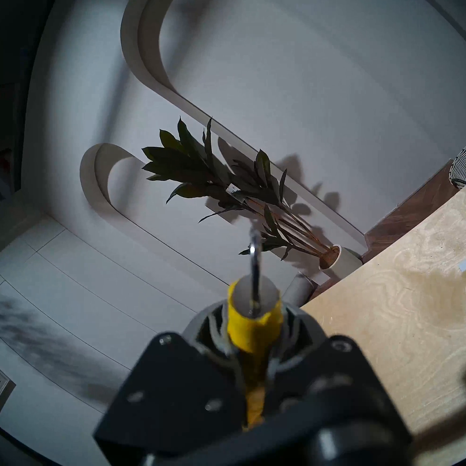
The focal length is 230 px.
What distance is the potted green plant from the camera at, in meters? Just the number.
1.399
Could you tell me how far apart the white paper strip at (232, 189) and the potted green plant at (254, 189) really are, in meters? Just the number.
0.134
